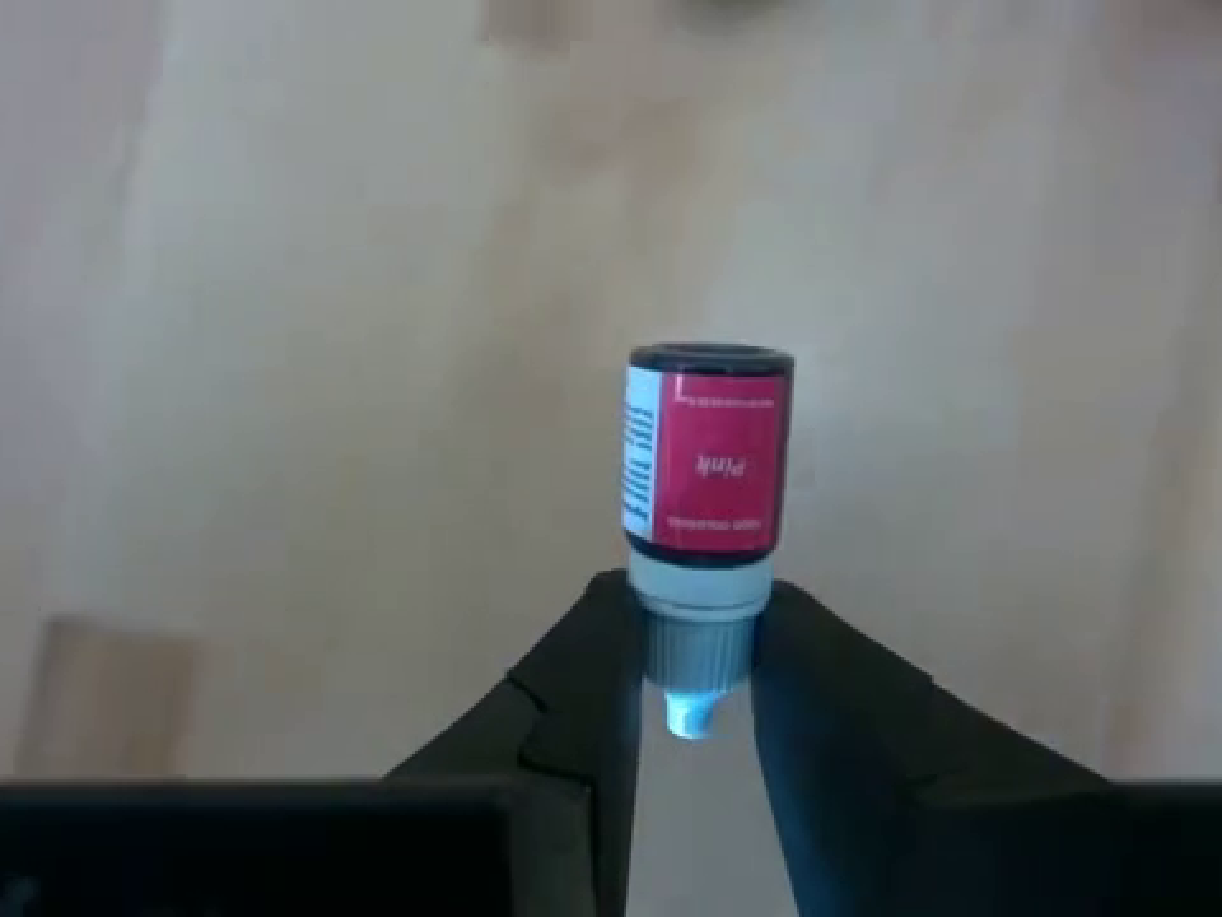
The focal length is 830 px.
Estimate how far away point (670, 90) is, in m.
0.119
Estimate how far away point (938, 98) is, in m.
0.121
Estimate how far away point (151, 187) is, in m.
0.115
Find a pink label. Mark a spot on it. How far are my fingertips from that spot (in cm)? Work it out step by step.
Where the fingertips would meet: at (695, 610), depth ≈ 11.0 cm
Pink label: at (721, 416), depth ≈ 8.8 cm
Forward = object depth − fingertip depth = 8.8 − 11.0 = -2.2 cm
Right of the fingertips ≈ 0.1 cm
Down from the fingertips ≈ -2.4 cm
Distance = √(forward² + right² + down²) = √((-2.2)² + 0.1² + (-2.4)²) = 3.3 cm
